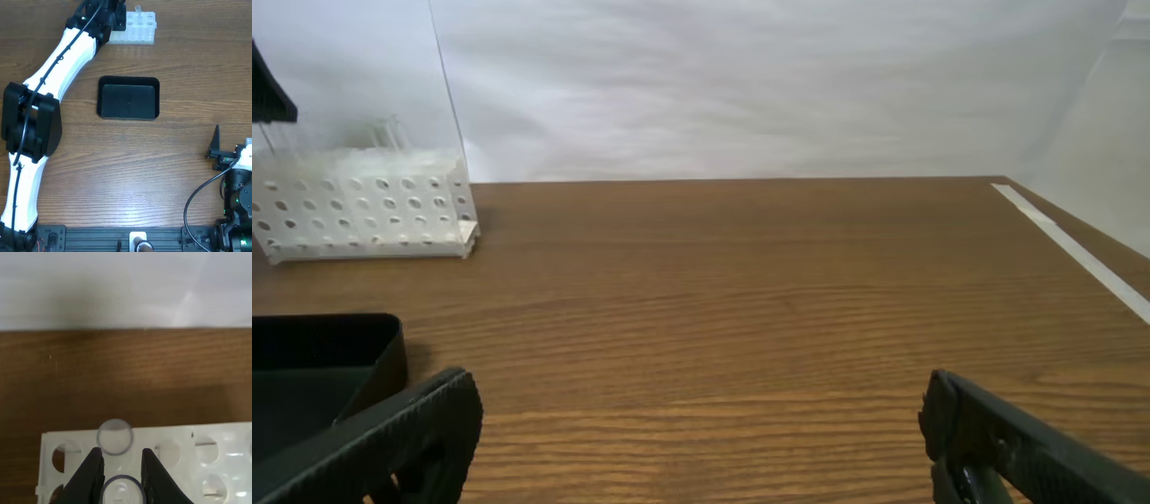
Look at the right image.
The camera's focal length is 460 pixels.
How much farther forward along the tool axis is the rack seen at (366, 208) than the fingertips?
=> Still 31 centimetres.
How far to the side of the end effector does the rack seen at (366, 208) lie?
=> About 31 centimetres to the left, I think.
